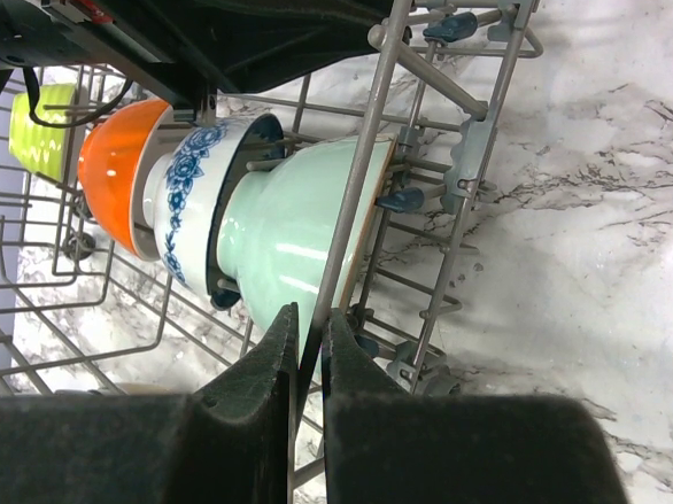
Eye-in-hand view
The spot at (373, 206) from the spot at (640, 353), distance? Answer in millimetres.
It comes to 160 millimetres.

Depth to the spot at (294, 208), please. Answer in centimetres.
17.4 centimetres from the camera.

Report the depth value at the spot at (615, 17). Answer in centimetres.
It's roughly 22.7 centimetres from the lens.

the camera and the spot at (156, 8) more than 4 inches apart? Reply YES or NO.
YES.

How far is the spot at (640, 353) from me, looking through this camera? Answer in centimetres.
Around 21.5 centimetres.

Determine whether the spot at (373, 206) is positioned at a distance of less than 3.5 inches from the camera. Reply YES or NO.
NO.

